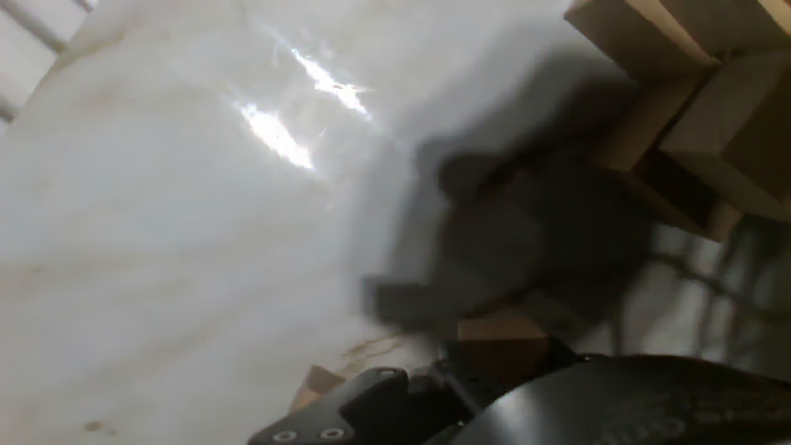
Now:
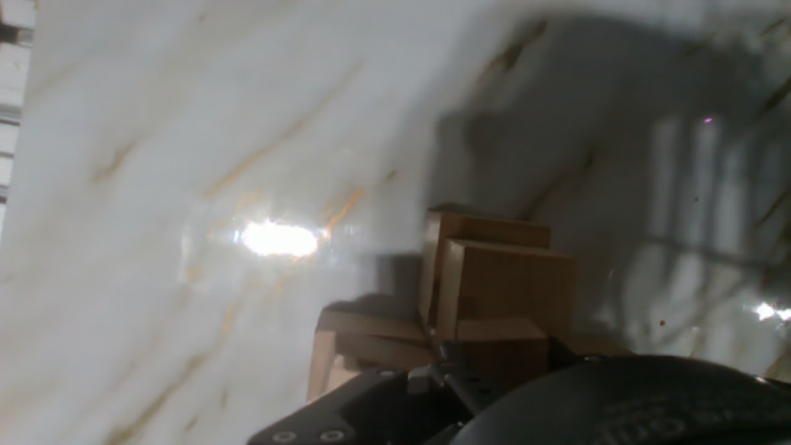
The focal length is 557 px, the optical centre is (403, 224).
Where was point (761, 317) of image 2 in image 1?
out of view
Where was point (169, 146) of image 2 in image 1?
out of view
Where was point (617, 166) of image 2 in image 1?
out of view
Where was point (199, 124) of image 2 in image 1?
out of view
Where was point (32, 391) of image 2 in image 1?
out of view
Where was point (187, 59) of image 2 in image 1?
out of view
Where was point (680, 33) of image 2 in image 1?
out of view
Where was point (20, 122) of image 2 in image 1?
out of view
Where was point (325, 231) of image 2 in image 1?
out of view
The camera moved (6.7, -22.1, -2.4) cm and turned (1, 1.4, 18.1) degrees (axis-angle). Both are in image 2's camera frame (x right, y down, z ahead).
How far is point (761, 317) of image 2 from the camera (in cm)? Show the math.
In image 1: out of view, so can't triangulate
Depth by eye ~ 36.3 cm
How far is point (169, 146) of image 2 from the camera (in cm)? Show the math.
In image 1: out of view, so can't triangulate
Depth by eye ~ 32.6 cm
